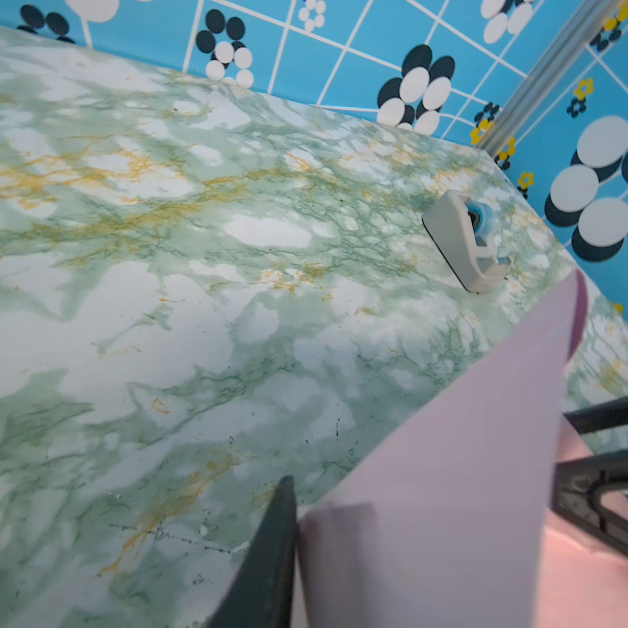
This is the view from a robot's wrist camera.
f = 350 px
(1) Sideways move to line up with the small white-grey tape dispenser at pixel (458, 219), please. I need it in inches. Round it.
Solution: right by 7
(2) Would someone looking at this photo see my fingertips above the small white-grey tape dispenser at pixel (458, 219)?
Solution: no
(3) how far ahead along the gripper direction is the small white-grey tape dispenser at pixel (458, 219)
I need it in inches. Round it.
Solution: 14
